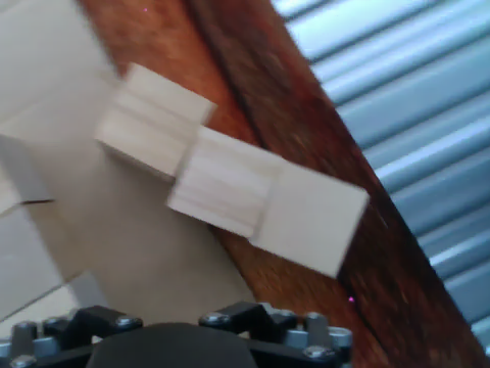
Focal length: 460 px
- In this image, is the small block at 231,170 narrower than 1 inch? Write 1 for yes and 0 for no.
- 0
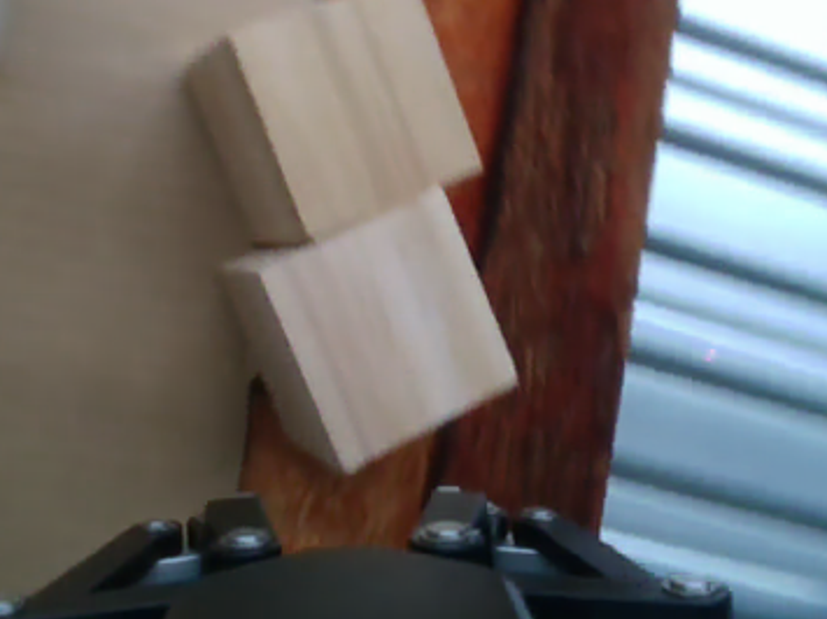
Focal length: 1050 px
- In this image, is the tiny wooden cube at 364,310 narrower than 1 inch? Write 1 for yes and 0 for no.
- 0
